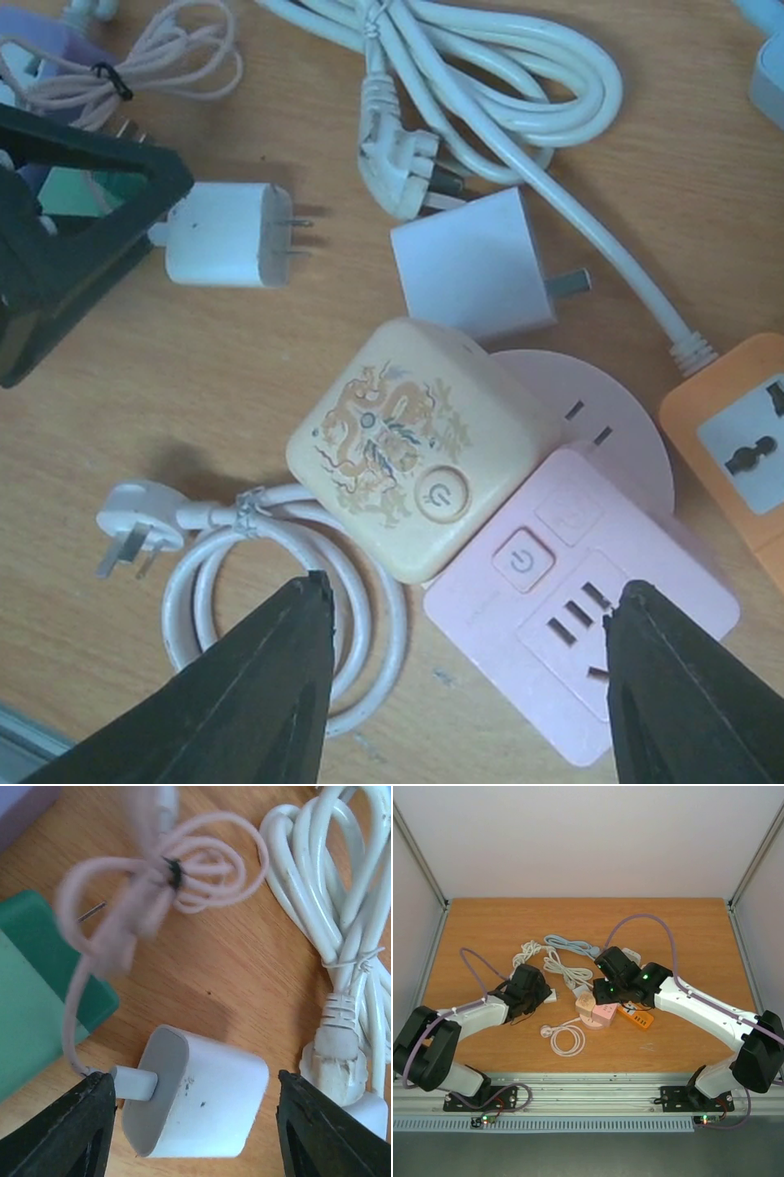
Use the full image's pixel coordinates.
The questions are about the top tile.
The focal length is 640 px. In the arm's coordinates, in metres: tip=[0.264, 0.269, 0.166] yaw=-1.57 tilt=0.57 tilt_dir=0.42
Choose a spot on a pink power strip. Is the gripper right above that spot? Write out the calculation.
Pink power strip: at (577, 631)
Going straight down, the gripper lands at: (540, 540)
Error right in the picture ≈ 0.008 m
Error up in the picture ≈ -0.022 m
Picture right, in the arm's axes = (cos(yaw), sin(yaw)) = (cos(-1.57), sin(-1.57)) = (0.001, -1.000)
Picture up, in the arm's axes = (-sin(yaw), cos(yaw)) = (1.000, 0.001)
Move = error right × picture right + error up × picture up = 0.008 × (0.001, -1.000) + (-0.022) × (1.000, 0.001) = (-0.022, -0.008) m
New position = tip + move = (0.264, 0.269) + (-0.022, -0.008) = (0.242, 0.261) m
Length of the move = √((-0.022)² + (-0.008)²) = 0.023 m
Lined up (within 0.02 m)? 0.023 ≥ 0.02, so no
